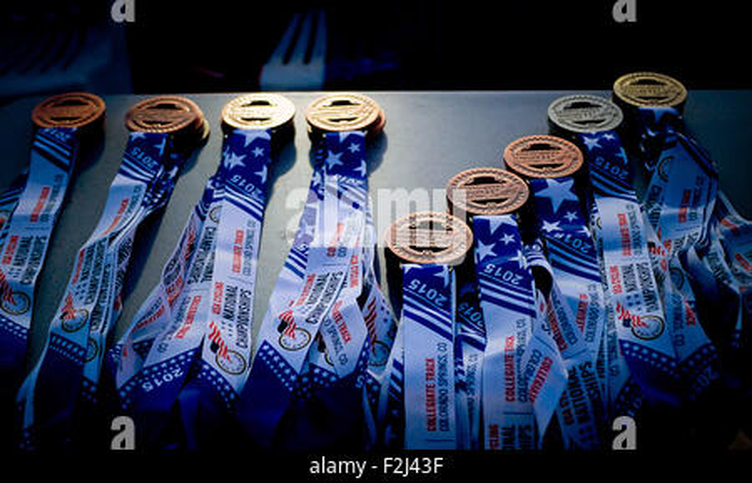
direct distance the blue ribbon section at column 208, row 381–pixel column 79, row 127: 0.292 m.
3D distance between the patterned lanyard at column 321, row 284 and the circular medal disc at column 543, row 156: 0.211 m.
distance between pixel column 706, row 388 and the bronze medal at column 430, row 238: 0.213 m.
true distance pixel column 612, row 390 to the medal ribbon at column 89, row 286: 0.366 m.
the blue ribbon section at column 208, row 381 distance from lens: 0.608 m.
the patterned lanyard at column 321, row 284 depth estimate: 0.669 m.
